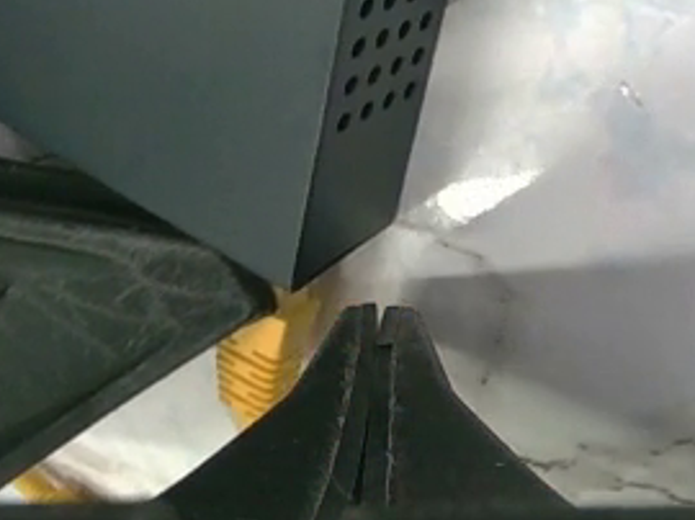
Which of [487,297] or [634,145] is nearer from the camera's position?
[634,145]

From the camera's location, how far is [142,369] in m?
0.15

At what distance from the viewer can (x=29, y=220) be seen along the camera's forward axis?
5.63 inches

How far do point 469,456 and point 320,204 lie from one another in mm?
46

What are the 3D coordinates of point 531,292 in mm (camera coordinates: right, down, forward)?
(26, 4, 141)

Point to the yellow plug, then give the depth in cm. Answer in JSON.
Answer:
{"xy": [268, 353], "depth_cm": 15.3}

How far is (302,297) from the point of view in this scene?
0.495ft

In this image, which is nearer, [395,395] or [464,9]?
[395,395]

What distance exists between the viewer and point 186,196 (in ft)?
0.44

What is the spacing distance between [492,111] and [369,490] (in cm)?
6.3

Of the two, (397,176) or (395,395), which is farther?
(397,176)

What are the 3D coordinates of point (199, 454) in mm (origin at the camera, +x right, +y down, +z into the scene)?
(-28, 37, 200)

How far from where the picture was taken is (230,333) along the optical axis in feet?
0.48

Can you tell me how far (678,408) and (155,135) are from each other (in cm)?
7.8

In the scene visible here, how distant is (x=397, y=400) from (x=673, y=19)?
2.12 inches

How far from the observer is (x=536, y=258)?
13.8 centimetres

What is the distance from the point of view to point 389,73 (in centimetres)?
12.5

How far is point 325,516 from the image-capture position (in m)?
0.08
